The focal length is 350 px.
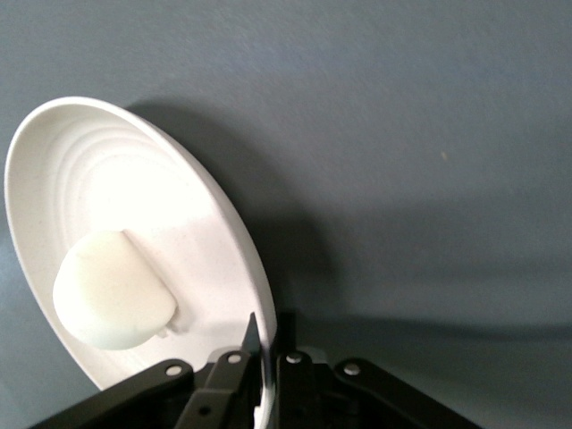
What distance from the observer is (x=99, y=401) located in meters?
0.097

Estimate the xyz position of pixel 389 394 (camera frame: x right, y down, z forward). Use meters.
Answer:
(0.029, 0.051, 0.098)

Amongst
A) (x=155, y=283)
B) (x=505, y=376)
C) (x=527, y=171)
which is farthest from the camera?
(x=155, y=283)

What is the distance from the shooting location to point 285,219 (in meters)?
0.150

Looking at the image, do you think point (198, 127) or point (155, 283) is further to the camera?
point (155, 283)

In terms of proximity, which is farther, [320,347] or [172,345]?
[172,345]

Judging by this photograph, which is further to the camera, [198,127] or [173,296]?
[173,296]

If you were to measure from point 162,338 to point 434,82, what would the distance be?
7.40 inches

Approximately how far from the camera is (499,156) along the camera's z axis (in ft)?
0.348

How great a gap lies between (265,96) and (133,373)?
7.88 inches

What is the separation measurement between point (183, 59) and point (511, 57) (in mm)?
120

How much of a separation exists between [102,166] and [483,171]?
0.168m

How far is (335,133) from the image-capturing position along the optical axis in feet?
0.416

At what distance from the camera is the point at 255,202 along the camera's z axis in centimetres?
15.4

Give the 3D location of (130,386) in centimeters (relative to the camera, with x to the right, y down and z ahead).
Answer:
(-4.8, 5.2, 10.4)

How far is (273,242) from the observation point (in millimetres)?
158

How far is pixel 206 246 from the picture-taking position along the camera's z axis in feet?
0.512

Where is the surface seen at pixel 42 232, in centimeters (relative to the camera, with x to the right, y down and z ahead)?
(-13.7, 0.9, 19.1)

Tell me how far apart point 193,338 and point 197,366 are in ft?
0.066

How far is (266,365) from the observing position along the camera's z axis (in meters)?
0.132

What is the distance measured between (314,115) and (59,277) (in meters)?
0.139

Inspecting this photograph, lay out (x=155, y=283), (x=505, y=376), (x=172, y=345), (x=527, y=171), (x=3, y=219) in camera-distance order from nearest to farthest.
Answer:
(x=527, y=171)
(x=505, y=376)
(x=155, y=283)
(x=172, y=345)
(x=3, y=219)

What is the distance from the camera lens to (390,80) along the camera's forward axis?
0.113 m
